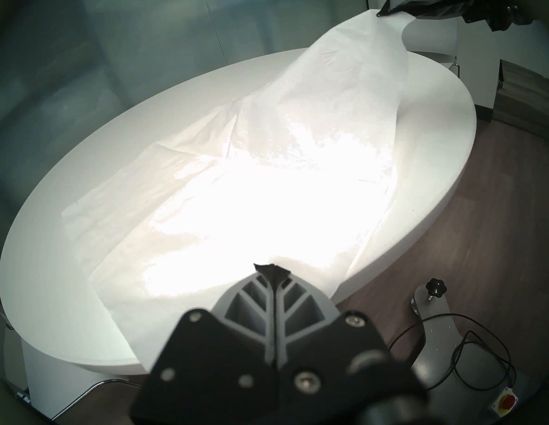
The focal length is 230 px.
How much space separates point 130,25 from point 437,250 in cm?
145.0

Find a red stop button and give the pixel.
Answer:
(506, 400)

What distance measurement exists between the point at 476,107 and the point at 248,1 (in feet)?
5.674

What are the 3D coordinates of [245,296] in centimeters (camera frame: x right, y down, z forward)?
(-1.3, 3.7, 9.6)

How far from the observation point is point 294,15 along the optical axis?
104.5cm

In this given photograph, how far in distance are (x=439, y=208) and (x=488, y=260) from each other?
38.23 inches

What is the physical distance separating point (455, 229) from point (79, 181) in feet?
4.085

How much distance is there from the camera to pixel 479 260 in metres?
0.754

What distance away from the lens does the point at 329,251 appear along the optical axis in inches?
5.02

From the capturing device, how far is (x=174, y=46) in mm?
772

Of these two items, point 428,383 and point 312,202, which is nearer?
point 312,202

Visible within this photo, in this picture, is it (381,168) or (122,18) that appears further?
(122,18)

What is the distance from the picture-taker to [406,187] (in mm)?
145

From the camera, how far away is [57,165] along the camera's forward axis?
0.479 metres

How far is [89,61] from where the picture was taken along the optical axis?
608 millimetres

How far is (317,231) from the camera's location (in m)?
0.142

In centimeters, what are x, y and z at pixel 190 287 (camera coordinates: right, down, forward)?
(-5.1, 4.5, 13.2)

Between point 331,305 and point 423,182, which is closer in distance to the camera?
point 331,305
